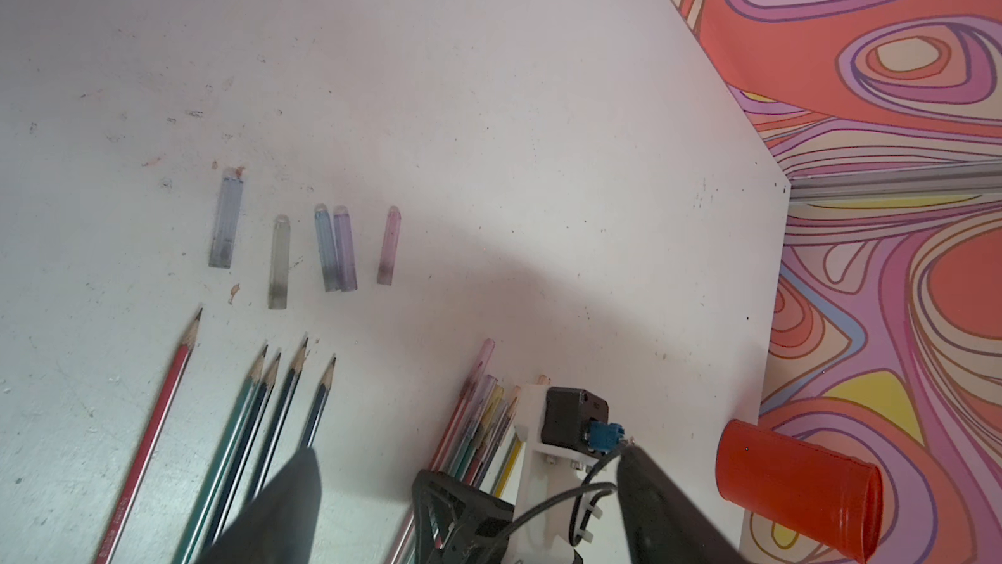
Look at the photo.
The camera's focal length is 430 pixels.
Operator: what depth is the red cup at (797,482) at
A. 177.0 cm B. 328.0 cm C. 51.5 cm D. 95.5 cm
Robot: C
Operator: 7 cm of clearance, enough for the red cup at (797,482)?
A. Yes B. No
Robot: B
